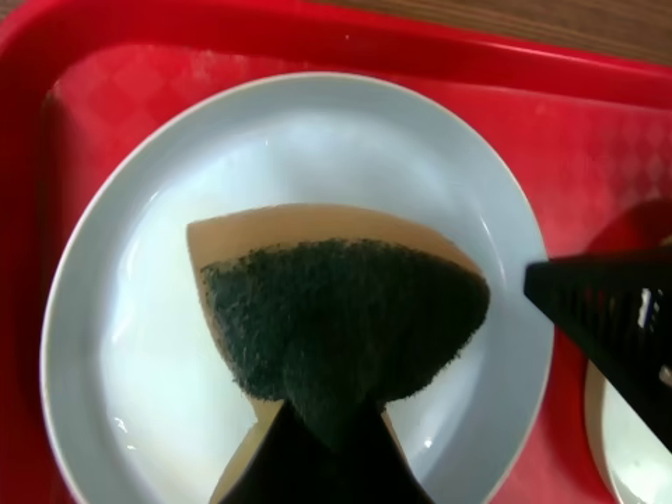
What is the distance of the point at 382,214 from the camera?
0.18 m

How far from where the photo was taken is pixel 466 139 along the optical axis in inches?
6.67

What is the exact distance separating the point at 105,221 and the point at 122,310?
0.03m

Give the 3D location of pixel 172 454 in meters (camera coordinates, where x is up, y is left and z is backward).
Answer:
(-0.072, 0.058, -0.160)

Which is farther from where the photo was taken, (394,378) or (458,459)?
(458,459)

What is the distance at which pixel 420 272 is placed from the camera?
0.08m

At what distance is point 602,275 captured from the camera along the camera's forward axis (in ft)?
0.51

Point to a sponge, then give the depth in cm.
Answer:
(345, 315), 7.9 cm

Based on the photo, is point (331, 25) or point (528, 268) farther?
point (528, 268)

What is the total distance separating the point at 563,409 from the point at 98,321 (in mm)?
213

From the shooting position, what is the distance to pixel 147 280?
154 millimetres

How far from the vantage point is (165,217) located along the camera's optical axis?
6.09 inches

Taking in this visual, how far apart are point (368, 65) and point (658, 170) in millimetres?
172

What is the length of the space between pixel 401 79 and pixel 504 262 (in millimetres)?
86

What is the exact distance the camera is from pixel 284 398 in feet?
0.27

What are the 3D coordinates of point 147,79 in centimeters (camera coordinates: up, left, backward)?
(5.8, 6.3, -15.1)

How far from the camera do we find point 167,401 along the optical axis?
0.16 m

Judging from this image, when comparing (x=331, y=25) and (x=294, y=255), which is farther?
(x=331, y=25)
